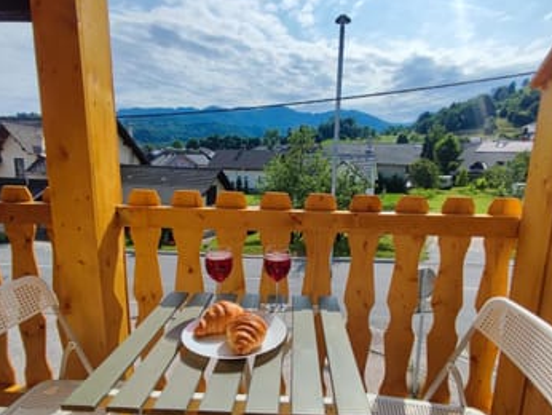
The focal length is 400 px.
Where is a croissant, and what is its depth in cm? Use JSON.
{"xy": [217, 318], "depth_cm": 99.6}
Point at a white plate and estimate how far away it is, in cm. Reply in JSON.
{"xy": [222, 345], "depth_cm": 97.8}
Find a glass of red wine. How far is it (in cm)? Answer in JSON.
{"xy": [278, 270], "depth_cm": 110.0}
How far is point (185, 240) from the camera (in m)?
1.261
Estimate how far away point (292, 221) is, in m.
1.227
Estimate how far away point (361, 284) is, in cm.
126.2
